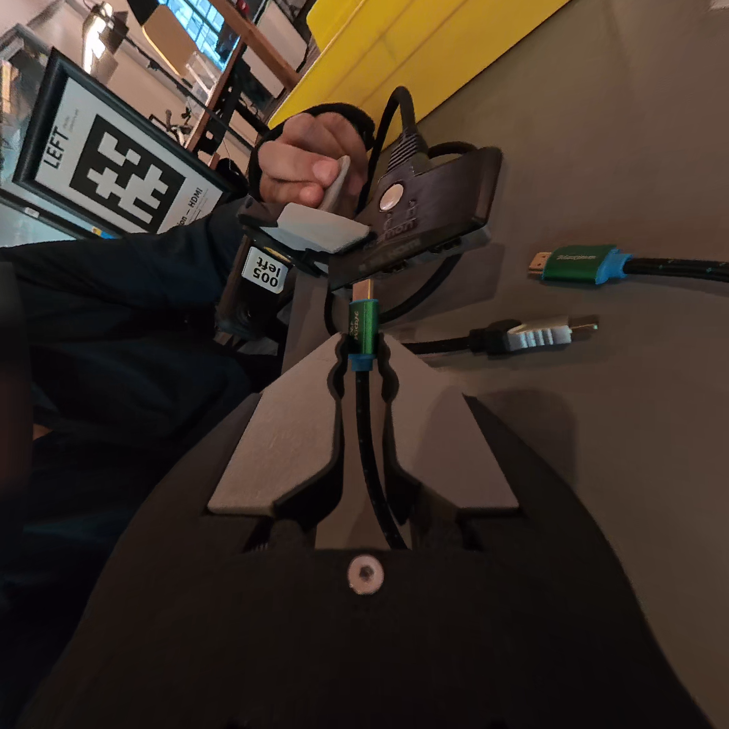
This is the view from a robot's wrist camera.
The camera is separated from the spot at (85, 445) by 13.2 inches.
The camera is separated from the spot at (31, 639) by 10.0 inches.
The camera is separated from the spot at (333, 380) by 4.0 inches.
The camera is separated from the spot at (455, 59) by 10.2 inches.
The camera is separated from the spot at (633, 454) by 4.7 inches.
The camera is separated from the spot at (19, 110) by 122.4 inches.
